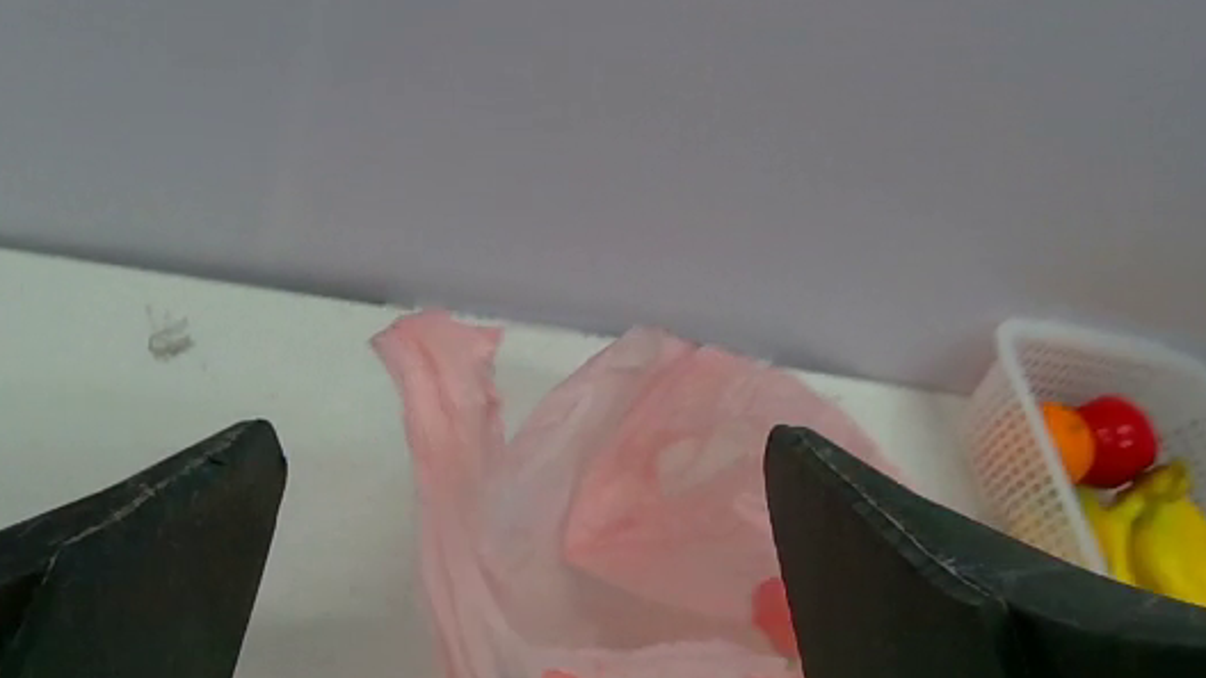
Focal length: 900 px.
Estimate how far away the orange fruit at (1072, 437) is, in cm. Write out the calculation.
Physical span ≈ 5.4 cm
Endpoints: (1057, 404), (1087, 468)
Span in the image = √((1087 - 1057)² + (468 - 404)²) = 71 px
Distance from the camera = focal length · physical span / span in the image = 900 · 5.4 / 71 = 68.5 cm
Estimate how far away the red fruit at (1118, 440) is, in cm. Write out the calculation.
Physical span ≈ 7.2 cm
Endpoints: (1117, 397), (1120, 484)
Span in the image = √((1120 - 1117)² + (484 - 397)²) = 87 px
Distance from the camera = focal length · physical span / span in the image = 900 · 7.2 / 87 = 74.5 cm
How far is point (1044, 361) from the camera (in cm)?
73.2
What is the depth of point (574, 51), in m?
0.471
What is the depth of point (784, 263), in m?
0.636
